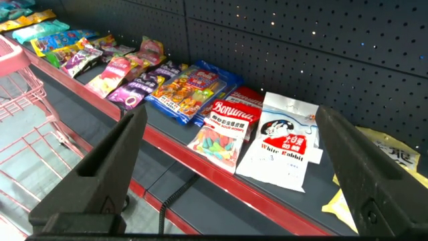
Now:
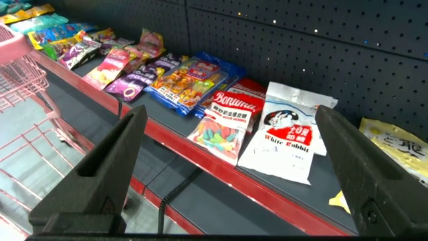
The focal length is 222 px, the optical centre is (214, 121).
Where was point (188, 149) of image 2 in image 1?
[187, 156]
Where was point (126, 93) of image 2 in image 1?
[127, 101]
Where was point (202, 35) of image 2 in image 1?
[201, 45]
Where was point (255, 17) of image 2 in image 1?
[252, 29]
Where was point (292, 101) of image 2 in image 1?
[288, 110]
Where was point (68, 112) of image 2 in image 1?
[67, 115]
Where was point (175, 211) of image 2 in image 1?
[175, 215]
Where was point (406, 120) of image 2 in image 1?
[396, 129]
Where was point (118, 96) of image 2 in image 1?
[120, 104]
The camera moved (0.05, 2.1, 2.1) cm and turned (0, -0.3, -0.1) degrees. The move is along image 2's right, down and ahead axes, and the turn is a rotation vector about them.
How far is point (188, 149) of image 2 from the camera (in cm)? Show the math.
In image 1: (187, 156)
Lens distortion: small
Without the rotation = (187, 156) rotated by (0, 0.3, 0.1) degrees = (188, 156)
Shift in y = 156 − 149 = 7 px, too small to triangulate
Estimated depth ≈ 48.9 cm
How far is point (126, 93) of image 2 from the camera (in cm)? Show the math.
In image 1: (127, 101)
Lens distortion: small
Without the rotation = (127, 101) rotated by (0, 0.3, 0.1) degrees = (128, 101)
Shift in y = 101 − 93 = 8 px, too small to triangulate
Estimated depth ≈ 60.2 cm
